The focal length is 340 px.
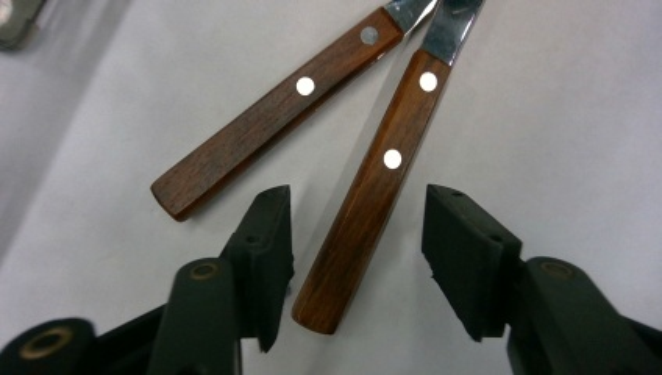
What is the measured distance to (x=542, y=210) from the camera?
12.0 centimetres

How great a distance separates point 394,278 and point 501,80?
80mm

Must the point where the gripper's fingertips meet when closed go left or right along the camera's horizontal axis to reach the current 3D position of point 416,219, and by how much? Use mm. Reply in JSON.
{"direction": "right", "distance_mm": 20}

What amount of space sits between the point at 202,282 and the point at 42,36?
12.0cm

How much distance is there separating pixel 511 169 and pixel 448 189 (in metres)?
0.043

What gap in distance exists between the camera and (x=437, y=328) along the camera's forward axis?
4.69 inches

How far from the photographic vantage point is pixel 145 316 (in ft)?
0.206

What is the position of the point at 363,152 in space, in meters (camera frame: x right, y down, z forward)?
(0.011, -0.012, 0.120)

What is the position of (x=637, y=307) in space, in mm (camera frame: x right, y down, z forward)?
(109, 42, 120)

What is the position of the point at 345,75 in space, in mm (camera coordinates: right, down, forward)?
(5, -36, 110)

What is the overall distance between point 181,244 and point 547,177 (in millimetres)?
132

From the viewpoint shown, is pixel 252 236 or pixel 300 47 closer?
pixel 252 236

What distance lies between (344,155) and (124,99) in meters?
0.081

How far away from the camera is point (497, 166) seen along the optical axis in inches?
4.72

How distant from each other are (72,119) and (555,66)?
0.173 meters

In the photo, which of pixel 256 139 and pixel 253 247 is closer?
pixel 253 247

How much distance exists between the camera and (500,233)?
70 millimetres

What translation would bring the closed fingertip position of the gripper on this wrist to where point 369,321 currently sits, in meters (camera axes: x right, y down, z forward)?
(0.004, 0.040, 0.006)

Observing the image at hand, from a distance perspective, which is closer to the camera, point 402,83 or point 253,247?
point 253,247

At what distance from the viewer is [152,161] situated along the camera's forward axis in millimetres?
119

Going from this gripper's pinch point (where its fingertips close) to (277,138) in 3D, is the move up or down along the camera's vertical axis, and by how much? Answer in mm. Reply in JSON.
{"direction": "up", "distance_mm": 24}

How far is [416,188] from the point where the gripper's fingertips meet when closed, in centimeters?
2.3

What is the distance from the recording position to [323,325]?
0.358 ft

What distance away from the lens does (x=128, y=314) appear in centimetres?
11.8

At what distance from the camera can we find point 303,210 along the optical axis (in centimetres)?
11.9
